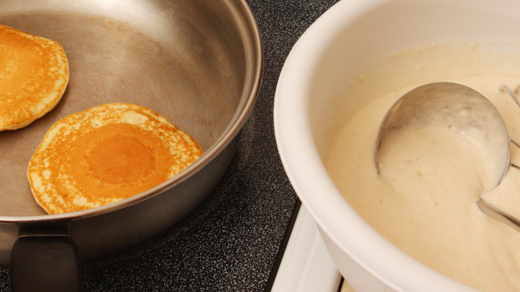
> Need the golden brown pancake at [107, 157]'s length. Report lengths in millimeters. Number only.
86
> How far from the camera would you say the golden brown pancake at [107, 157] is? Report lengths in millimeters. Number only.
498
